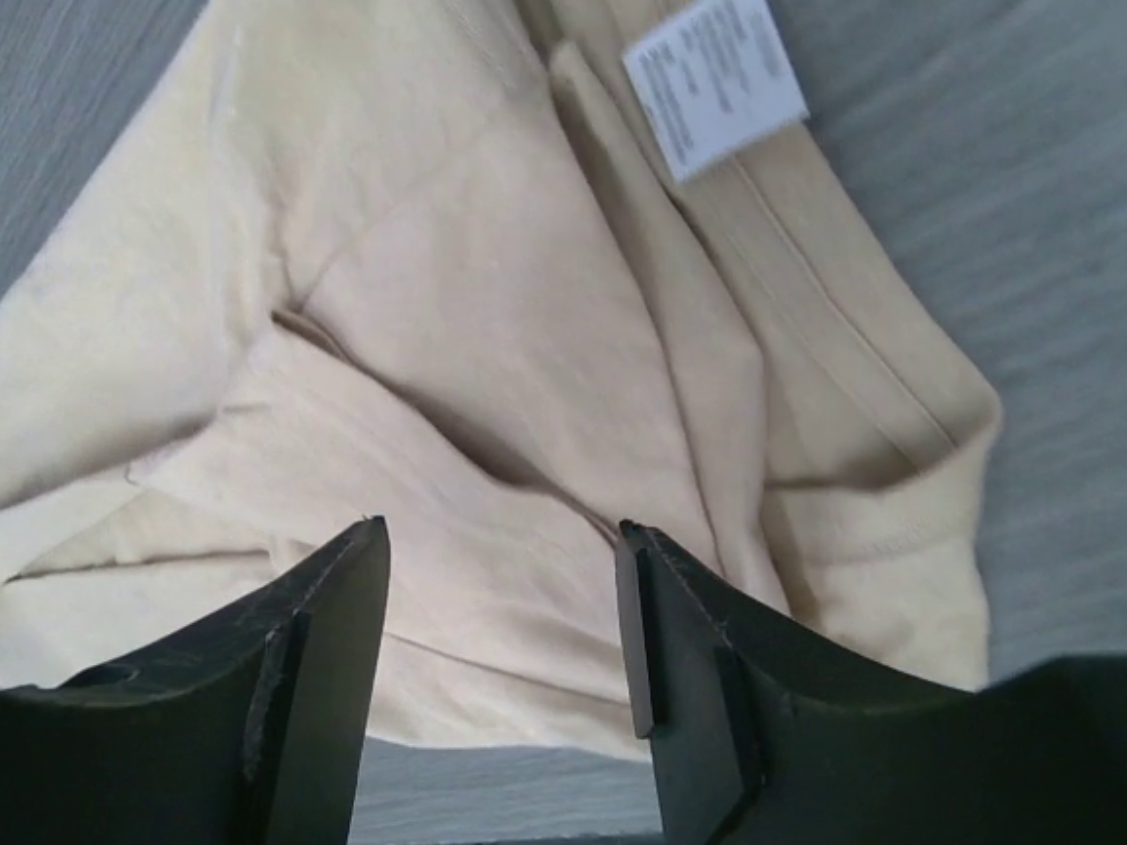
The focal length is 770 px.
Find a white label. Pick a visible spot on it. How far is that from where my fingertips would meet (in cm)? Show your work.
Where the fingertips would meet: pixel (502, 538), depth ~ 14.9 cm
White label: pixel (711, 75), depth ~ 15.4 cm
Forward = object depth - fingertip depth = 15.4 - 14.9 = 0.5 cm
Right of the fingertips ~ 4.2 cm
Down from the fingertips ~ -9.3 cm
Straight-line distance = sqrt(forward**2 + right**2 + down**2) = sqrt(0.5**2 + 4.2**2 + (-9.3)**2) = 10.2 cm
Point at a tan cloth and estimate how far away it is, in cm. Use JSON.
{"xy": [534, 344], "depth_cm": 20.0}
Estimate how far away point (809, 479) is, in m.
0.19
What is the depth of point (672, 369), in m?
0.19
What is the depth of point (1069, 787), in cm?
3.4
